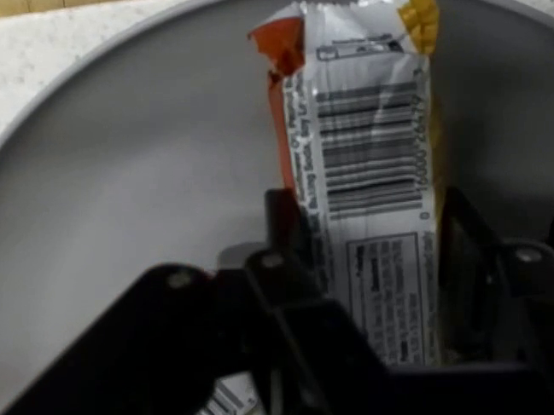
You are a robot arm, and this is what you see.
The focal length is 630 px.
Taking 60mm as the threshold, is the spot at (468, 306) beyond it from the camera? Yep.
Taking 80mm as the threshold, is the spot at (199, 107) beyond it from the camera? Yep.
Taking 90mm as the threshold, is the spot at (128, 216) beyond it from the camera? Yep.
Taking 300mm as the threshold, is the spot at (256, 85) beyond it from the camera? Nope.
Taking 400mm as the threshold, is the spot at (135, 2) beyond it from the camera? Nope.
